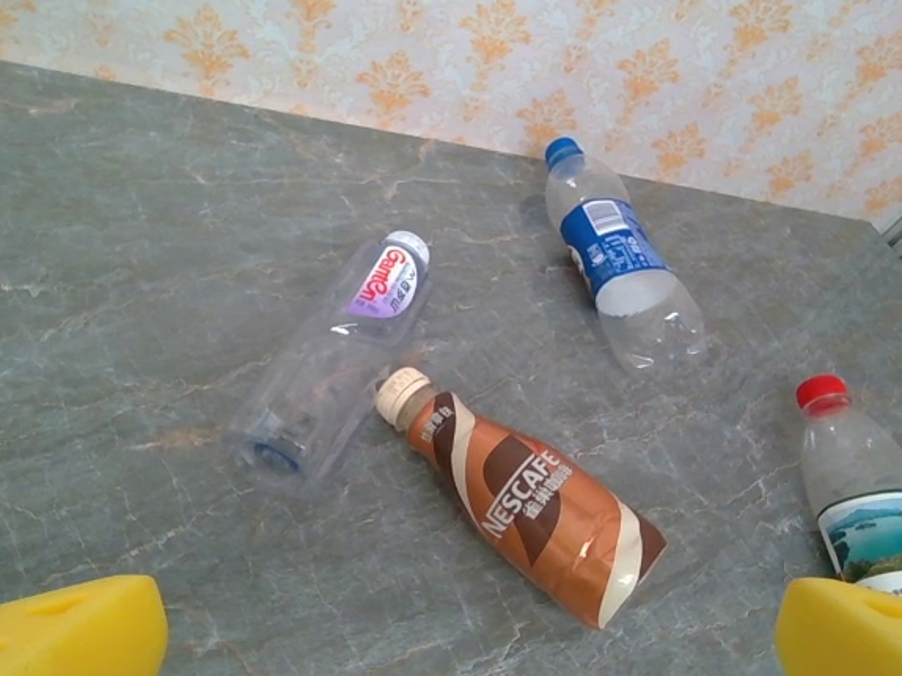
> fingertips to the purple label under 60 centimetres? (yes/no)
yes
